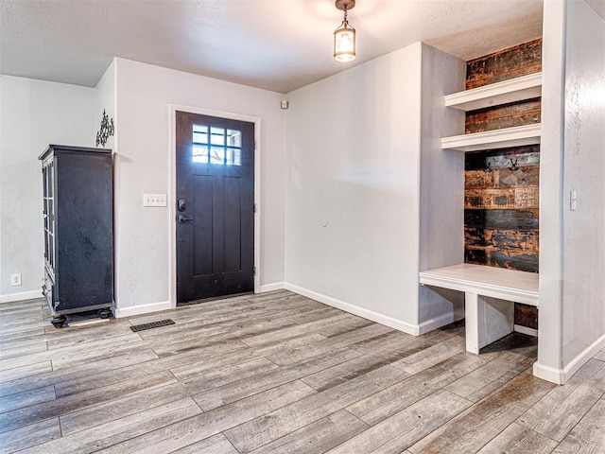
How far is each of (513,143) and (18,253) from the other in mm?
5006

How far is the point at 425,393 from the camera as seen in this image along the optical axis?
2.16 meters

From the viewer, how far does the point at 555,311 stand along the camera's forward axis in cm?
229

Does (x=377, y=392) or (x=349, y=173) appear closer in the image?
(x=377, y=392)

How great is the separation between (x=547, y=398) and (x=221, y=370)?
6.39 feet

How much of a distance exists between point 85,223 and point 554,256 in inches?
144

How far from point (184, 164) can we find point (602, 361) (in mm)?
3875

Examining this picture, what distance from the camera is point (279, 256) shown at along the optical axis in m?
4.63

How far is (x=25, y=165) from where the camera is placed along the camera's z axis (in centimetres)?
407

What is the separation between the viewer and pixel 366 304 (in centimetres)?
356

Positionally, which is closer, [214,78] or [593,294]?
[593,294]

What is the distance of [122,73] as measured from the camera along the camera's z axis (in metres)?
3.48

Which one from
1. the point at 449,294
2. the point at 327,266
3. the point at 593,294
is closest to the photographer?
the point at 593,294

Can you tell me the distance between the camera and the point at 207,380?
2.32m

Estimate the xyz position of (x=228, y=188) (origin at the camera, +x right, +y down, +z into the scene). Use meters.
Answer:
(-0.83, -0.43, 4.18)

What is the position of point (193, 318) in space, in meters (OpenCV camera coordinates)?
(-1.03, 0.86, 3.53)

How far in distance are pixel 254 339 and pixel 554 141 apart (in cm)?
250

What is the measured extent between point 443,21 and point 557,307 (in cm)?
209

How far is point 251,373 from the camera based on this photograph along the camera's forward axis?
2418 millimetres

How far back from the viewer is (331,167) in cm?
392

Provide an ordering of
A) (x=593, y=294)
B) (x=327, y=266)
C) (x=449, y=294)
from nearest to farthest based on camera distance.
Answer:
(x=593, y=294), (x=449, y=294), (x=327, y=266)

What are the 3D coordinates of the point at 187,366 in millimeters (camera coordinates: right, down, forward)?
(-773, 939, 2512)

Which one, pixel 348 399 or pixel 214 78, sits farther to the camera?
pixel 214 78
